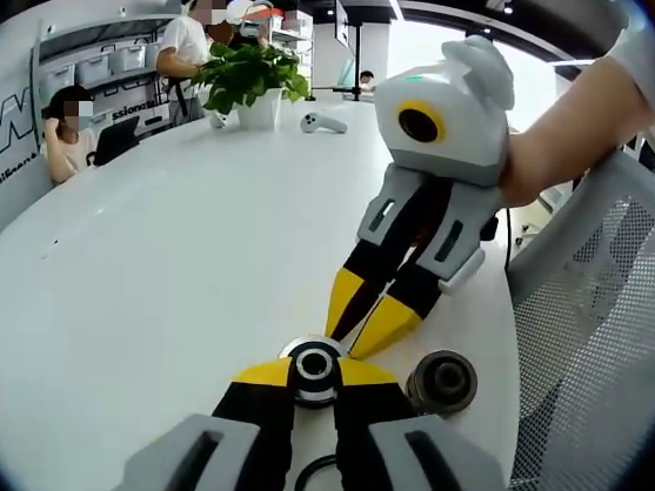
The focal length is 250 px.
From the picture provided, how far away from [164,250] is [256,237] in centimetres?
10.5

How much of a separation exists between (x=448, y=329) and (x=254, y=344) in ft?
0.455

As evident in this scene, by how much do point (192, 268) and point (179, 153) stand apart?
50.1 centimetres

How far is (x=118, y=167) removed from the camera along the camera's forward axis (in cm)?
51.7

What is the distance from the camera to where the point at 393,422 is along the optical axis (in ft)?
0.196

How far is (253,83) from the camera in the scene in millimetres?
569

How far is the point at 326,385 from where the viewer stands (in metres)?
0.113

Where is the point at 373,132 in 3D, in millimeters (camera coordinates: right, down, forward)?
(139, -344, 693)

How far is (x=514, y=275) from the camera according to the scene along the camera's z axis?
8.26 inches

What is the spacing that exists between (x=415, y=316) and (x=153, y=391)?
6.68 inches

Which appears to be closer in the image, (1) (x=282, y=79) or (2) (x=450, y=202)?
(2) (x=450, y=202)

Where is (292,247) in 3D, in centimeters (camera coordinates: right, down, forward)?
(-3.3, 0.2, 23.5)

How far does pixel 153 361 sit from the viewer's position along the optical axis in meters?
0.129

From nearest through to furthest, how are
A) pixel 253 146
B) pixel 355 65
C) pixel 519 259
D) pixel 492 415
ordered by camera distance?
pixel 492 415 → pixel 519 259 → pixel 253 146 → pixel 355 65

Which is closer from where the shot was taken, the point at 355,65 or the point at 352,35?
the point at 355,65

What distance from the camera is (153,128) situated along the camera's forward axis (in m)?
1.662

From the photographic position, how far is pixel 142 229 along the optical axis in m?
0.257

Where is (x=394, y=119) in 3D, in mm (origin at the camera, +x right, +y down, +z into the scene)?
(37, -69, 121)

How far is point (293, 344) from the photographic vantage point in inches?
5.09

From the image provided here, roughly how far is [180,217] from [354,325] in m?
0.255

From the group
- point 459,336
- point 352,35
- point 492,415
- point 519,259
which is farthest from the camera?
point 352,35

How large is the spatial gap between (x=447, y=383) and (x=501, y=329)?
0.290ft

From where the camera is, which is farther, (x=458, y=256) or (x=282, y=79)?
(x=282, y=79)
